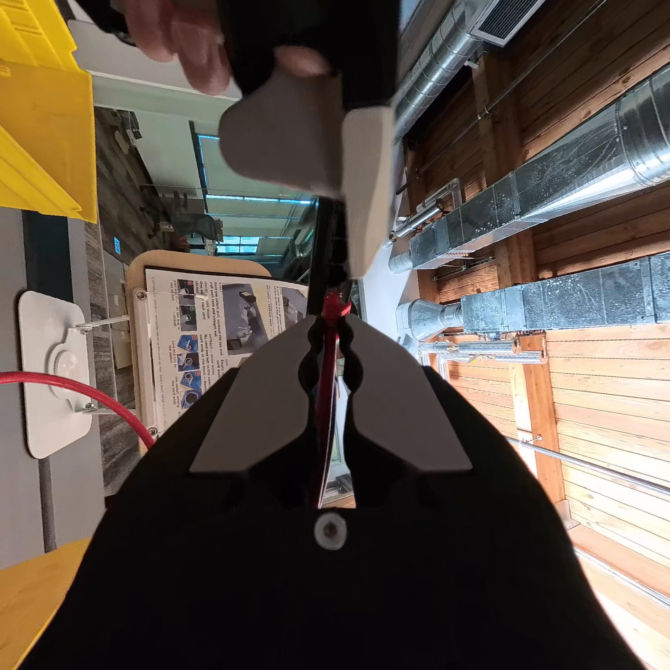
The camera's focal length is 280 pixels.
Check which of the spot at pixel (429, 426) and the spot at pixel (125, 79) is farther from the camera.
Answer:
I think the spot at pixel (125, 79).
Could you estimate how far the spot at pixel (521, 268) is from the camera? No need to be exact.
Answer:
Roughly 8ft.
Need depth of the spot at pixel (338, 488) from the camera. No need to be exact.
Answer:
The depth is 16ft.
